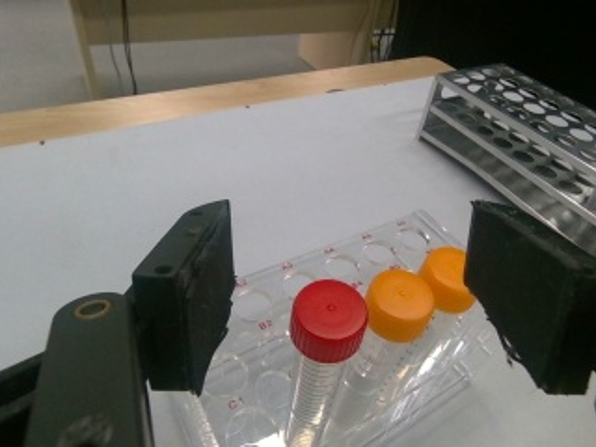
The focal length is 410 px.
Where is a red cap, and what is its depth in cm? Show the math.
Pixel: (330, 308)
Opposite edges: (328, 280), (328, 362)
Span in the image = 362 − 280 = 82 px
Real span ≈ 2.2 cm
Distance = focal length × real span / span in the image = 410 × 2.2 / 82 = 11.0 cm
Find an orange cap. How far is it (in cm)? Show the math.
Pixel: (401, 308)
Opposite edges: (399, 270), (399, 341)
Span in the image = 341 − 270 = 71 px
Real span ≈ 2.2 cm
Distance = focal length × real span / span in the image = 410 × 2.2 / 71 = 12.7 cm
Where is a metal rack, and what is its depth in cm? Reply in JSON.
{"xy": [546, 181], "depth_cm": 32.6}
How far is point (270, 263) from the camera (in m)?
0.286
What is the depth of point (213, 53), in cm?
225.9
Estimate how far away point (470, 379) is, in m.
0.238
